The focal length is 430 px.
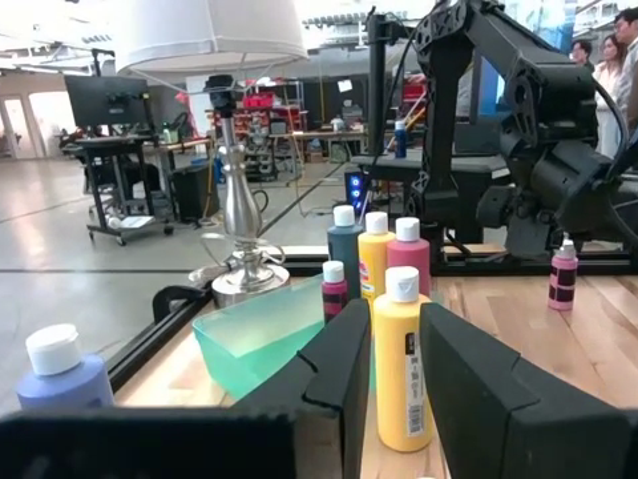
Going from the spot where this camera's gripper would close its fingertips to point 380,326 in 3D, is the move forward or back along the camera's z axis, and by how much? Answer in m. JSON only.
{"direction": "forward", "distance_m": 0.242}

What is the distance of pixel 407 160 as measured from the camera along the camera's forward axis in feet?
3.724

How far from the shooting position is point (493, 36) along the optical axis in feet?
1.532

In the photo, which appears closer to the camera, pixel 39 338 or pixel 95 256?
pixel 39 338

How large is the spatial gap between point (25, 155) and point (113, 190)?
2.648 meters

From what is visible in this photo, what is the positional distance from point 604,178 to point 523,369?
15.94 inches

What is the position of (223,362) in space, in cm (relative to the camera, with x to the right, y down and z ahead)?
(-9.8, 12.9, 45.8)

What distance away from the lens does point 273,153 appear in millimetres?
5224

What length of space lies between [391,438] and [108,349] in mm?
2087

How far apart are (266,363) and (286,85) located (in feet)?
16.311

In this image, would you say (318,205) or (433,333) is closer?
(433,333)

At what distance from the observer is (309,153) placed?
547.8 cm

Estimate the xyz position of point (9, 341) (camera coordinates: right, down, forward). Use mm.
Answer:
(-1559, 516, 2298)

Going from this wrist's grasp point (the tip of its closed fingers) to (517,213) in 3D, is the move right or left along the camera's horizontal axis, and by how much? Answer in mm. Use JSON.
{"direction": "right", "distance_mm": 202}

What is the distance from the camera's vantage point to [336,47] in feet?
16.069

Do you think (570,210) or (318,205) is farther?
(318,205)

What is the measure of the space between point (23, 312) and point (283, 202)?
2.354 meters

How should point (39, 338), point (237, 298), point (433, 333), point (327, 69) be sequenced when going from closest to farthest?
point (433, 333) → point (39, 338) → point (237, 298) → point (327, 69)

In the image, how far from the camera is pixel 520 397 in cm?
5.8

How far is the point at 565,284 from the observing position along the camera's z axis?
1.900 feet

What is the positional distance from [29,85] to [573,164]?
255.10 inches

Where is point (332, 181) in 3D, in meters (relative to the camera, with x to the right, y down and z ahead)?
(0.175, -0.677, 5.068)

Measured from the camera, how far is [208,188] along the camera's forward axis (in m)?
3.992

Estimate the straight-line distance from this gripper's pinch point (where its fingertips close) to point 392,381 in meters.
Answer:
0.269

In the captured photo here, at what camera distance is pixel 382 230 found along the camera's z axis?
0.538m

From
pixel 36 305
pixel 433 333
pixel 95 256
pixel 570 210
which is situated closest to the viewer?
pixel 433 333

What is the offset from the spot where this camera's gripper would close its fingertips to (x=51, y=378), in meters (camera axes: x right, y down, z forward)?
(-0.190, 0.069, 0.179)
